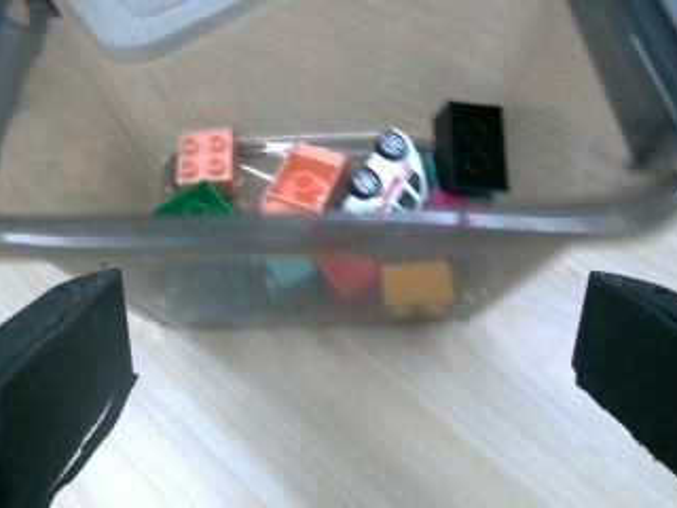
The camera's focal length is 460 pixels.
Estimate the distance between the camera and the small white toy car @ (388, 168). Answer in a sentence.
The small white toy car @ (388, 168) lies at roughly 23.3 cm from the camera.
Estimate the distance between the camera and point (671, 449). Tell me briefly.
Point (671, 449) lies at roughly 7.0 cm from the camera.
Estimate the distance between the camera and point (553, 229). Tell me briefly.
Point (553, 229) lies at roughly 12.1 cm from the camera.
